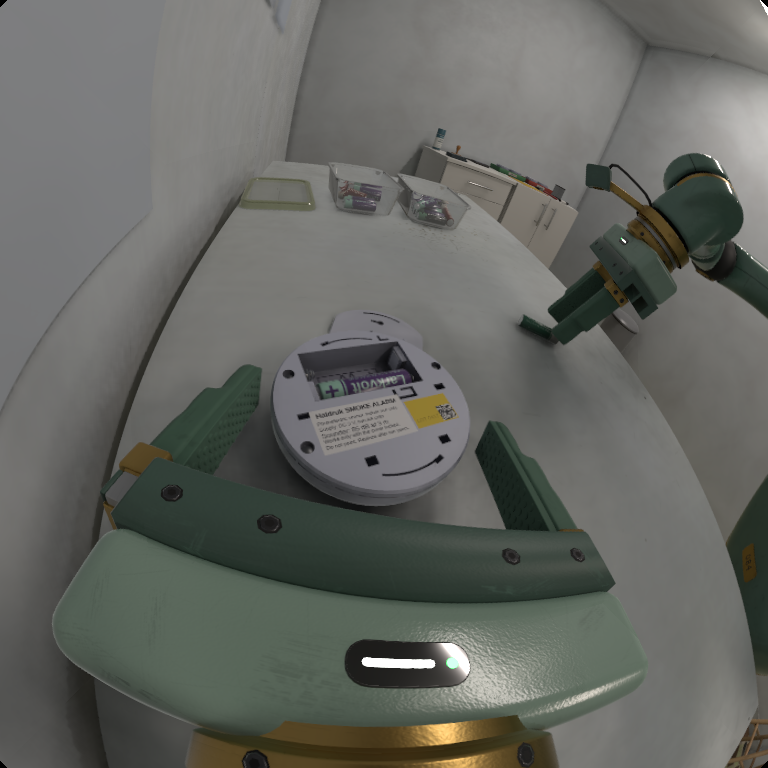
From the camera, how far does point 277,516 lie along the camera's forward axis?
56 millimetres

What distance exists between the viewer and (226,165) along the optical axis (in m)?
0.380

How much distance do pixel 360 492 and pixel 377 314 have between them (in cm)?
17.7

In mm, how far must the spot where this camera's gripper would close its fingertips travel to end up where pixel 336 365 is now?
41

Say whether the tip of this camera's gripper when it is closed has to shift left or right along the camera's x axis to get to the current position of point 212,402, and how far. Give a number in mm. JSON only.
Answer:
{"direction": "left", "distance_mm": 56}

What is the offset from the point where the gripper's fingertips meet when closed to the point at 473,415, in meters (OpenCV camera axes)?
(0.067, 0.008, 0.068)

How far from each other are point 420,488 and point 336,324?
0.155 meters

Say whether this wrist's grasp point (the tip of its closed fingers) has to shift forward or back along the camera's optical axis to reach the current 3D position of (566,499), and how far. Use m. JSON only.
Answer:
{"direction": "forward", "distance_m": 0.036}

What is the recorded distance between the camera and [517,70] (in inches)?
50.88

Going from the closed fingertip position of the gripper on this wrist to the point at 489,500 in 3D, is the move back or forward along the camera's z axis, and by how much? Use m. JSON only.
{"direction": "forward", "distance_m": 0.024}

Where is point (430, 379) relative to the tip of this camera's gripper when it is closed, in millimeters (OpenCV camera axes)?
(29, -16, 17)

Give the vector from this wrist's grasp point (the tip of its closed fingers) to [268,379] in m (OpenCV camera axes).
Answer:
(-0.069, -0.017, 0.044)

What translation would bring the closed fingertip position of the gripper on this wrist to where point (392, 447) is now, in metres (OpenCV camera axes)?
(0.008, 0.013, -0.017)

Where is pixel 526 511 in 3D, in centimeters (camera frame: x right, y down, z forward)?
(5.2, 4.6, 10.4)

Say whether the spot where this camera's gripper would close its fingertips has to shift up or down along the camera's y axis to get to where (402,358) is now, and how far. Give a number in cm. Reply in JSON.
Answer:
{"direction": "up", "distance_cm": 2.8}

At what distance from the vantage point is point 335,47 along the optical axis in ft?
3.685

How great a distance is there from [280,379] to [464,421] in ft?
0.296

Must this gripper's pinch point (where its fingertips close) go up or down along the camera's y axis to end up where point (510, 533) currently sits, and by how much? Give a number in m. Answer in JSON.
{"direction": "down", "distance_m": 0.021}

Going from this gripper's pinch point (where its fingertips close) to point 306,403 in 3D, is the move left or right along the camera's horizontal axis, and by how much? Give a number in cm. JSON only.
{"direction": "left", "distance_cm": 3.0}

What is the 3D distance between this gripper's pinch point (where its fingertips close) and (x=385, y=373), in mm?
24
